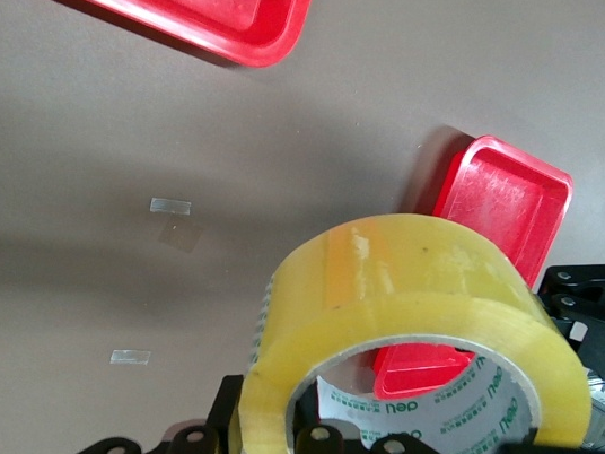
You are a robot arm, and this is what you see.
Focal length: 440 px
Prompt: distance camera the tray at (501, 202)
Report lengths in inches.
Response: 22.9 in.

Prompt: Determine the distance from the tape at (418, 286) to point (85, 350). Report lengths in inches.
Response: 12.4 in.

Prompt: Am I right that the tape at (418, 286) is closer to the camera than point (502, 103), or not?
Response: Yes.

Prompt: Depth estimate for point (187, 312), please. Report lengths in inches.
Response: 15.0 in.

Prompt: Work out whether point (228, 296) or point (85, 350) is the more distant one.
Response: Point (228, 296).

